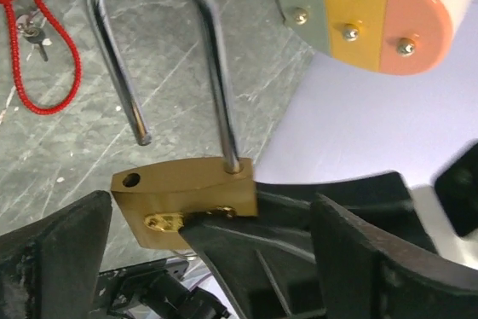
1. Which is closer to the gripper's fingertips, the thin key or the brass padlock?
If you compare the thin key and the brass padlock, the one nearest the gripper jaws is the brass padlock.
